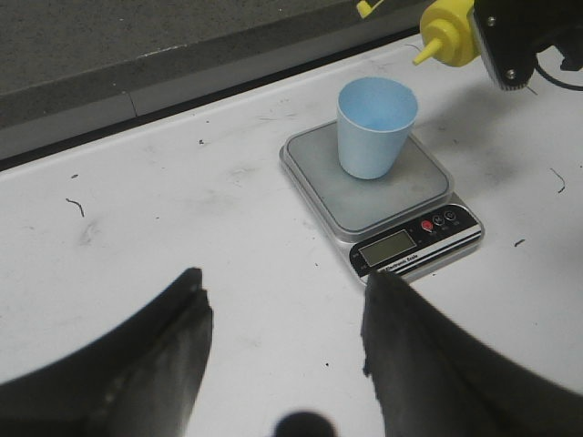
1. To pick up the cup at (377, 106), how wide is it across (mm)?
Close to 67 mm.
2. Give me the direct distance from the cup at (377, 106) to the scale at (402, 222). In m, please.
I get 0.118 m.
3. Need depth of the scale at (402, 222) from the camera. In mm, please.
That's 449 mm.
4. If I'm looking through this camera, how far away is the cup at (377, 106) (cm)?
Close to 44.2 cm.
